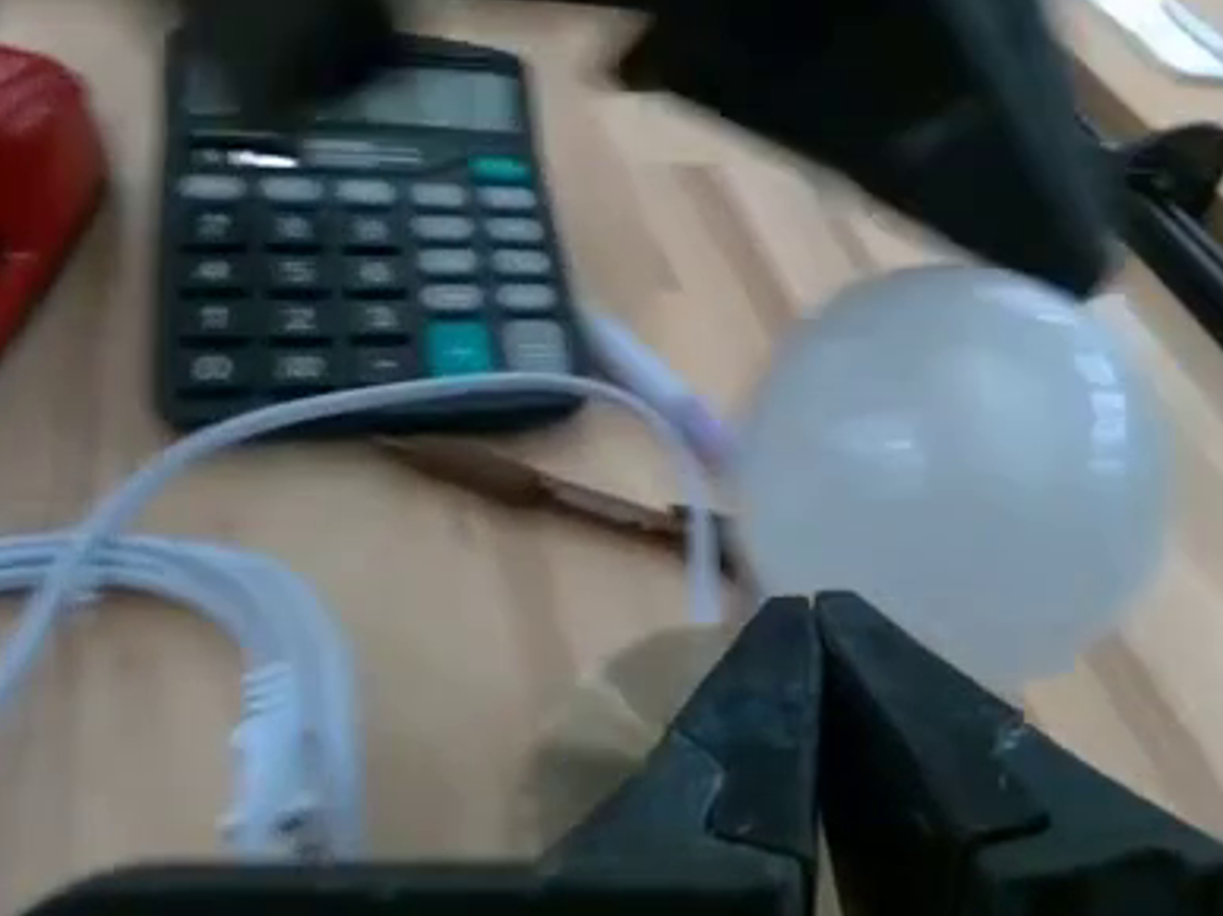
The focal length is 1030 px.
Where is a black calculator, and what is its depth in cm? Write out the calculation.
Pixel: (358, 251)
Edge pixels: (161, 231), (552, 214)
Apparent size = sqrt((552 - 161)**2 + (231 - 214)**2) = 391 px
Actual size ~ 11.5 cm
Distance from the camera = focal length * actual size / apparent size = 1030 * 11.5 / 391 = 30.3 cm
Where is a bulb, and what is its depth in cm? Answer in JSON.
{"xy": [886, 484], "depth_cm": 13.3}
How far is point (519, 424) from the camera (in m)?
0.296
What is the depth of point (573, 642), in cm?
25.8
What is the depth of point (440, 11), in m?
0.465
